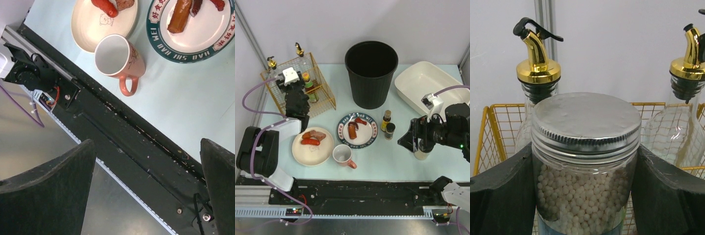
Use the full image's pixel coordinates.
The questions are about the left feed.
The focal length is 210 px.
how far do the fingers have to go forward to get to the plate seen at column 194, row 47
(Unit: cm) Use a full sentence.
The approach depth from the fingertips to the plate seen at column 194, row 47 is about 30.8 cm.
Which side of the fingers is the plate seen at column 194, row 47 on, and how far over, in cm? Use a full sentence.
The TCP must translate sideways to align with the plate seen at column 194, row 47, by 9.5 cm right.
